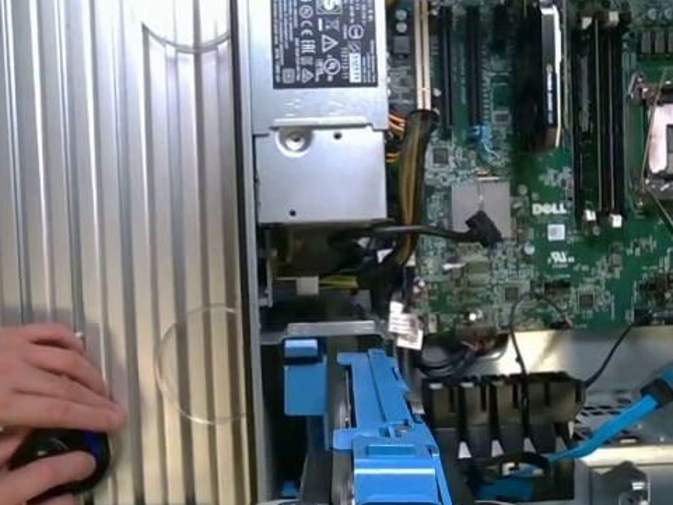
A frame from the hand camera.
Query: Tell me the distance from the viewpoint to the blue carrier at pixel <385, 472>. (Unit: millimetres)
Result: Approximately 102 millimetres.
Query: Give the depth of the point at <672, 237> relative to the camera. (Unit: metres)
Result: Approximately 0.422 metres.
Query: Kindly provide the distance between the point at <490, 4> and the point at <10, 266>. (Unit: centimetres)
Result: Approximately 42.2 centimetres.
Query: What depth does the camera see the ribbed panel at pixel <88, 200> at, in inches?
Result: Approximately 17.1 inches.
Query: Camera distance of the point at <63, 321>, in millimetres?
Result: Approximately 434 millimetres.
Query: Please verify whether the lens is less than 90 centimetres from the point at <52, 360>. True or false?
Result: True.
